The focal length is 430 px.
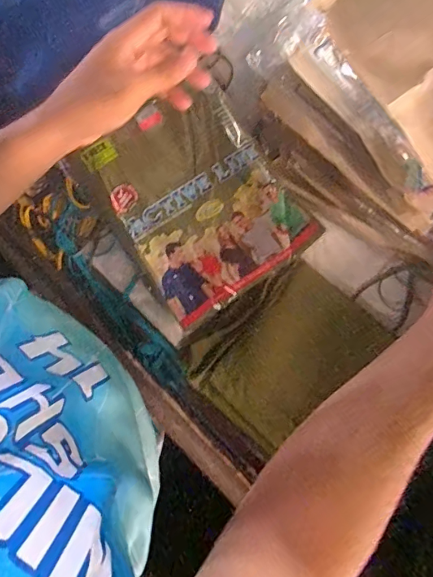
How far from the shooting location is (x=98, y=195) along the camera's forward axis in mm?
566

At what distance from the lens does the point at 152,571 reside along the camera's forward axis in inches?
22.82

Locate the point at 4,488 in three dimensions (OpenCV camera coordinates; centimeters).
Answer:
(-12.3, 10.8, 27.3)

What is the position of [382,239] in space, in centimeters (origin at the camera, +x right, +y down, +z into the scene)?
(23.4, -8.1, 65.0)

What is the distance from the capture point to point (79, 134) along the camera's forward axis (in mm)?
324

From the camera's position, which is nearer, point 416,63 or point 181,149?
point 416,63

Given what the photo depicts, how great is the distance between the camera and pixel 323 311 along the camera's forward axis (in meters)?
0.600

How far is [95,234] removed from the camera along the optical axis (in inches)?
22.99

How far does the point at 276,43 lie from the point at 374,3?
0.726ft

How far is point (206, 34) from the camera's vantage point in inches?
13.19

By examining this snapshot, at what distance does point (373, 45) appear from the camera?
330 mm

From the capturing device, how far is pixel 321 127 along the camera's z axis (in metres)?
0.537

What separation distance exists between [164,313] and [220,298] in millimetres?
103

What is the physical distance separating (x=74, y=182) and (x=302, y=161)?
317 millimetres

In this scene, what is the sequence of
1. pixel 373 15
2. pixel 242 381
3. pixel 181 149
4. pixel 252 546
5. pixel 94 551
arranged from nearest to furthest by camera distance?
1. pixel 94 551
2. pixel 373 15
3. pixel 252 546
4. pixel 181 149
5. pixel 242 381

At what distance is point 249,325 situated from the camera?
603 millimetres

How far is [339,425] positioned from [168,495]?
30.0 centimetres

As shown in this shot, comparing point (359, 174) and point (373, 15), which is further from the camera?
point (359, 174)

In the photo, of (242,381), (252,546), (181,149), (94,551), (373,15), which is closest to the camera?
(94,551)

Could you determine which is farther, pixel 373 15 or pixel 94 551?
pixel 373 15

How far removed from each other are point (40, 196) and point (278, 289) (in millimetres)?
346

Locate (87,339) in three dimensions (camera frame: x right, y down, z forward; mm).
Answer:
(-155, 53, 535)

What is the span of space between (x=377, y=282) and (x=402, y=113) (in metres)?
0.350
